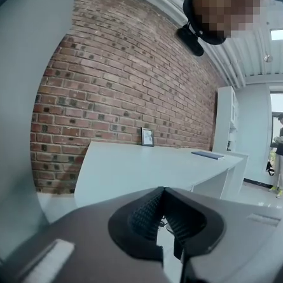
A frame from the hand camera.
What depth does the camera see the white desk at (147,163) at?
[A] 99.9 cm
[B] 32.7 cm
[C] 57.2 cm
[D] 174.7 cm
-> B
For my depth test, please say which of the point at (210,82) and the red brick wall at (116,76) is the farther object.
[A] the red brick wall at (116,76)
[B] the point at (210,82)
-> B
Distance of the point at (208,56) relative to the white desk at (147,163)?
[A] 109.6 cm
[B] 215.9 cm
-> B
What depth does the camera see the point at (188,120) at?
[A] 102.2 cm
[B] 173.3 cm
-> A
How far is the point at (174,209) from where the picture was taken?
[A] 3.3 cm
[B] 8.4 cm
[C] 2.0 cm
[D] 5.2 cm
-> B
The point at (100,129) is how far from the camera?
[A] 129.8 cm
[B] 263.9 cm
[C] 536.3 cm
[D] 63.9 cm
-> D
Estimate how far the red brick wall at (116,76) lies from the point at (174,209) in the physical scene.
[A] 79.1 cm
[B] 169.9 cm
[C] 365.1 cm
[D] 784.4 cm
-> A
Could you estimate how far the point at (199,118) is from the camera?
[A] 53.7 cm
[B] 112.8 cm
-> B
